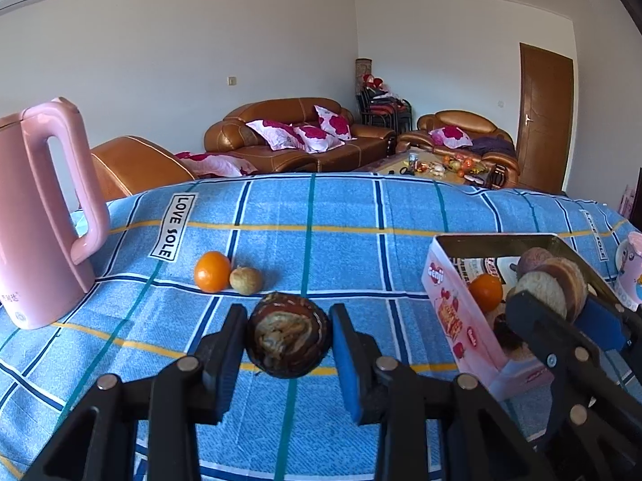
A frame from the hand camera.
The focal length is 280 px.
Suppose a person claims the dark brown round fruit located at column 289, row 334 is farther from the lens than the small tan fruit located at column 245, row 280. Is that person right or wrong?
Wrong
To push the orange located at column 212, row 271 off the nearer of the photo's left and right edges, which side of it do I poke, right or left?
Right
Gust hitting the orange located at column 212, row 271 on its outward-facing side: would it move left or right in the photo?
Right
Towing the orange located at column 212, row 271 and the dark brown round fruit located at column 289, row 334 away from the lens together, is the dark brown round fruit located at column 289, row 334 the trailing one?
Yes
